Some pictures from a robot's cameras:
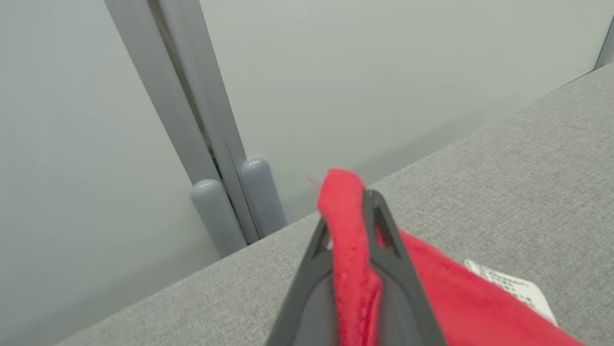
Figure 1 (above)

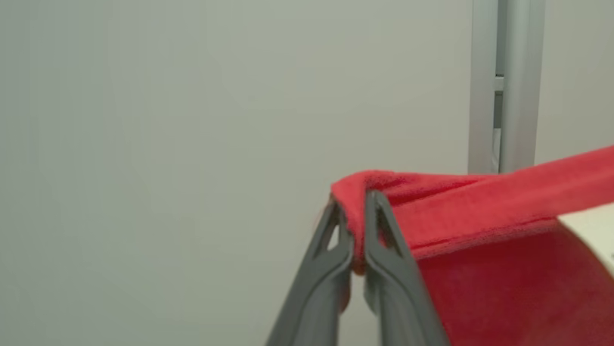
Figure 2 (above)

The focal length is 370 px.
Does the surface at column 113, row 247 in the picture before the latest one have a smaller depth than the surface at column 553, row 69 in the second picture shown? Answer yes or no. no
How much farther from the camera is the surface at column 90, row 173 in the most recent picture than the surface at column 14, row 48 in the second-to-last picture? 95 mm
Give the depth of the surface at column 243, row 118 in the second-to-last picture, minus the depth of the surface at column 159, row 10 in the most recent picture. 71 mm
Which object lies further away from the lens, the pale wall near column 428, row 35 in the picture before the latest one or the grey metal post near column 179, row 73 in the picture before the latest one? the pale wall
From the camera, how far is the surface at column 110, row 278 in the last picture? 421 mm
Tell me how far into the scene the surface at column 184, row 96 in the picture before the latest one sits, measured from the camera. 399 mm
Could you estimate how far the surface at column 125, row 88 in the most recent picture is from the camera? 386 mm
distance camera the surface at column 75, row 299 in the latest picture 428 mm
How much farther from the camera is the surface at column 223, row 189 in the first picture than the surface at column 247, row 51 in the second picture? 98 mm
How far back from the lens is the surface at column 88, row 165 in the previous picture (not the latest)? 387 mm
